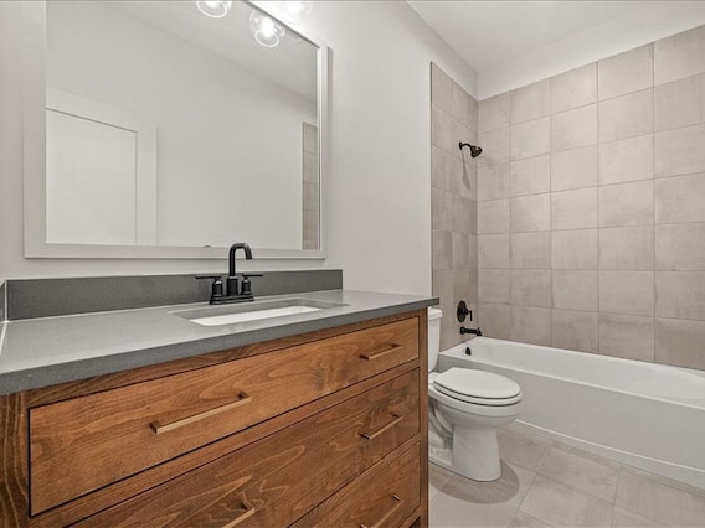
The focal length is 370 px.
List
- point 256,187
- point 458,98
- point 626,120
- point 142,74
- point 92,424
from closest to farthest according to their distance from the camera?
point 92,424 → point 142,74 → point 256,187 → point 626,120 → point 458,98

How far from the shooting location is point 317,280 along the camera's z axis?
1.64 m

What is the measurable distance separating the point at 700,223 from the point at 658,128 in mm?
658

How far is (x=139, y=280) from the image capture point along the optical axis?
44.4 inches

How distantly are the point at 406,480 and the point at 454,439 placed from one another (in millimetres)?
756

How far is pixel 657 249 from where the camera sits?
225cm

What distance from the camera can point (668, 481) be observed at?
1.71 metres

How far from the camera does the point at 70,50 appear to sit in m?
1.05

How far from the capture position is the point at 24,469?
0.52 meters

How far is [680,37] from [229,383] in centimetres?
316

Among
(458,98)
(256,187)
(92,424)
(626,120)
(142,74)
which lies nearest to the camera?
(92,424)

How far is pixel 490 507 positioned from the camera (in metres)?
1.58

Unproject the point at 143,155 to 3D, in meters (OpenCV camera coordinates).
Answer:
(-0.65, -0.34, 1.18)

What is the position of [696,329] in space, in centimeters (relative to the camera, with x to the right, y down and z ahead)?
(209, 39, 211)

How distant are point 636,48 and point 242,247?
284 cm

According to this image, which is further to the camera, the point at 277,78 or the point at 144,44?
the point at 277,78

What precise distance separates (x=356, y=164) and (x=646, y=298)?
2070 millimetres

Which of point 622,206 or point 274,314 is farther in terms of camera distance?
point 622,206

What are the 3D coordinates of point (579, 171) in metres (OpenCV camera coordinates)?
(1.64, -0.67, 2.55)

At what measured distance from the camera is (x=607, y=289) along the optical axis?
2.44m

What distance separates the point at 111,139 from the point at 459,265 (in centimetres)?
233

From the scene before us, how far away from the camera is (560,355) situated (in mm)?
2538

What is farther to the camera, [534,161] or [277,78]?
[534,161]
